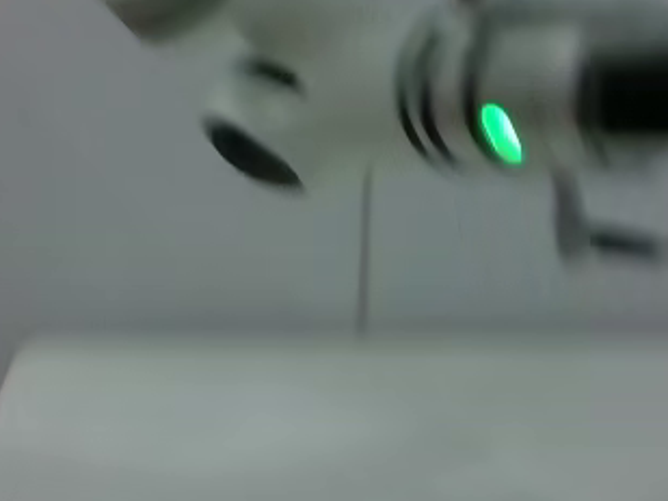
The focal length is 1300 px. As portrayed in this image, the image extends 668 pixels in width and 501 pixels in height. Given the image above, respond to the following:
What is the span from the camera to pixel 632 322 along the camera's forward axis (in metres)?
0.852

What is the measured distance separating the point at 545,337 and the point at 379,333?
10.7 centimetres

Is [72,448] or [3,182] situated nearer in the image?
[72,448]

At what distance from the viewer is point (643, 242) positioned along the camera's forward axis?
834 millimetres

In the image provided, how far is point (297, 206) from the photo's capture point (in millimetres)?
814

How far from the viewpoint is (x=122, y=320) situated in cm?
82.7

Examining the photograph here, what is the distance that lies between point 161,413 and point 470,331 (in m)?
0.239

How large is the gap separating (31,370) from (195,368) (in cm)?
9.3

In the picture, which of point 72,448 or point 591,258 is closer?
point 72,448

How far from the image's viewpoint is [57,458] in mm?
635

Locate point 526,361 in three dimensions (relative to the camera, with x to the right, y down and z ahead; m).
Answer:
(0.116, 0.068, 0.791)

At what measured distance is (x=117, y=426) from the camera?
2.214ft

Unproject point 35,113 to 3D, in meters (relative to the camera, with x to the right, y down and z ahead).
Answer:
(-0.178, -0.082, 0.786)

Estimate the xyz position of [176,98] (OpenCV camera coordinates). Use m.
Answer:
(-0.095, -0.092, 0.790)

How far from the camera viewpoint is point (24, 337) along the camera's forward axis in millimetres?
826

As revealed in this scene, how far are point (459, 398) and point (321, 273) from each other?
145 millimetres

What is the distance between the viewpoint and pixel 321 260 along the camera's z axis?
0.826 m

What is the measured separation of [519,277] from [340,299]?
4.57 inches

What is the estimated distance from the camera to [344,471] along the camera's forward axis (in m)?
0.628

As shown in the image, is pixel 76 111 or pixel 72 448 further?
pixel 76 111

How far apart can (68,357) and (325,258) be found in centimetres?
17.2
